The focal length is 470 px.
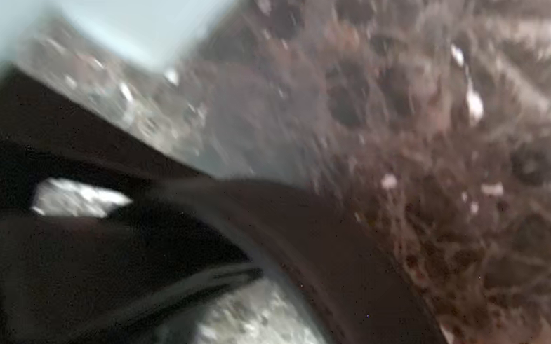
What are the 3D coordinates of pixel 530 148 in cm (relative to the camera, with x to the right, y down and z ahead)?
(5.9, -0.6, 10.1)

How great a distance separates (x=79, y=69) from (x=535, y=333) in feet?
0.704

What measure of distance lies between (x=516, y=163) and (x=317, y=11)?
7.5 centimetres

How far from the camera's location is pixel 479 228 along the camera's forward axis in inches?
4.21

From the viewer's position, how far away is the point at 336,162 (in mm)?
140

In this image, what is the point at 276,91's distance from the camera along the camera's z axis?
0.521 feet

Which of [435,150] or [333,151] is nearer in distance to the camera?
[435,150]

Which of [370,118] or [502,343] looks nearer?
[502,343]

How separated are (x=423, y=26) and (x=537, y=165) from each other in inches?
1.83

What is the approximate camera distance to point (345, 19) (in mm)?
142

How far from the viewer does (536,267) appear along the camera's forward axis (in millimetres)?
96

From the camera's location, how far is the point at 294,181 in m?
0.150

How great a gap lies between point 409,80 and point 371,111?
0.52 inches

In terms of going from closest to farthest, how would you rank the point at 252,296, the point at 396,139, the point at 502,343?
the point at 502,343 < the point at 396,139 < the point at 252,296

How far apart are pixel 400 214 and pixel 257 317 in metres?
0.061

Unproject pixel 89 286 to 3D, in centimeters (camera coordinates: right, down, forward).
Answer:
(-3.2, 2.0, 9.4)

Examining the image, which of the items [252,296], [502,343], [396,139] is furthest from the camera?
[252,296]

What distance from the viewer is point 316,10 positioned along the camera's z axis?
150mm

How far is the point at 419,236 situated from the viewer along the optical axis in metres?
0.118

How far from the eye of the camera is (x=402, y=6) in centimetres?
12.9

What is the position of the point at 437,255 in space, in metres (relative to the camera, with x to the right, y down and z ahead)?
(0.041, 0.020, 0.114)

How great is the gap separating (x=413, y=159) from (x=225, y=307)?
0.083m
